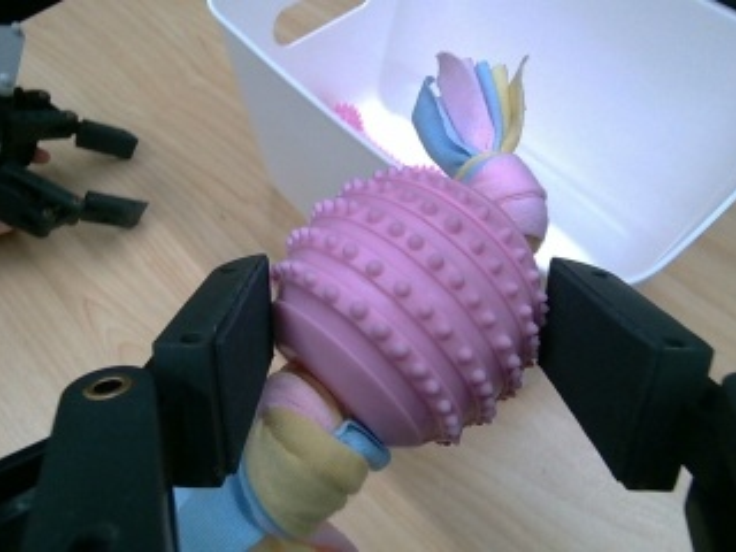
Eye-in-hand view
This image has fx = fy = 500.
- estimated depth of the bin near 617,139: 0.313 m
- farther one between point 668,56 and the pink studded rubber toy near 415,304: point 668,56
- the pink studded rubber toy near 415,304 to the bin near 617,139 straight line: 0.289 m
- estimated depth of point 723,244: 0.343 m
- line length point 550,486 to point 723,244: 0.212 m
